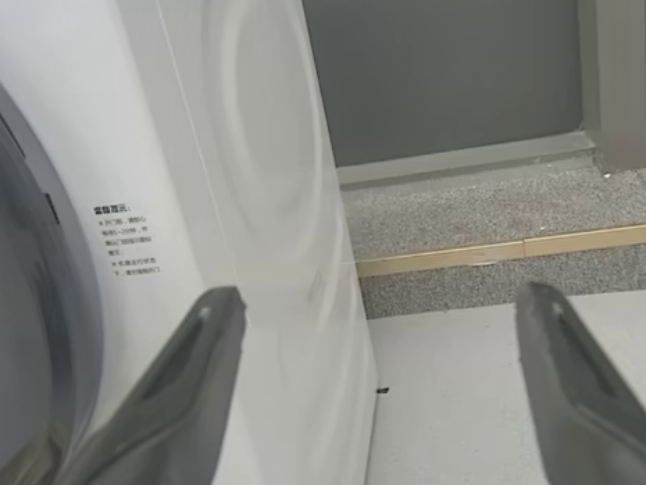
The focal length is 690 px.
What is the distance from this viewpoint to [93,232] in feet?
1.411

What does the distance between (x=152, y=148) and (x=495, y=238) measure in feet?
2.601

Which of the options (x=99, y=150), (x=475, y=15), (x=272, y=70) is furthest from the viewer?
(x=475, y=15)

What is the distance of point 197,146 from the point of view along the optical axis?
17.44 inches

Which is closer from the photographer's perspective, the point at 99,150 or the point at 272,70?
the point at 99,150

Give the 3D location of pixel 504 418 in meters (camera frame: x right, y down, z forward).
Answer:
(0.233, 0.227, 0.878)

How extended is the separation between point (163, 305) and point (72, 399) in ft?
0.259

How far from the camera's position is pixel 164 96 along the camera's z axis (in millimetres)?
407

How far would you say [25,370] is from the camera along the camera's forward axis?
17.49 inches

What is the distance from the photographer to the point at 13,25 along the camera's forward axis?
1.252 feet

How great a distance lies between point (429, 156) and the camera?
50.22 inches

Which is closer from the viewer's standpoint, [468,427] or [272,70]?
[272,70]

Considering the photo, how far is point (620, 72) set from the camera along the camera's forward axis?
3.678ft

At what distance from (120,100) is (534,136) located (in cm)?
98.8

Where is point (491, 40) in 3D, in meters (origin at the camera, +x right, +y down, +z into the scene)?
(0.291, -0.351, 1.161)

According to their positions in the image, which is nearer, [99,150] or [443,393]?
[99,150]

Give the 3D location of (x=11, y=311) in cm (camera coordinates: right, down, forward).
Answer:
(-18.6, 4.1, 42.8)

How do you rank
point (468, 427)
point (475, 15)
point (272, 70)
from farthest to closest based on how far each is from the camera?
point (475, 15)
point (468, 427)
point (272, 70)

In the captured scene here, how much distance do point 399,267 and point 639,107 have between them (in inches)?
20.03

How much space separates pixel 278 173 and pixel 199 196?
0.504 feet

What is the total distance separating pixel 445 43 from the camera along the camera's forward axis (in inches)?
46.13

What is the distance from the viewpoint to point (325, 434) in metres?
0.666

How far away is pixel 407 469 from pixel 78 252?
0.555m
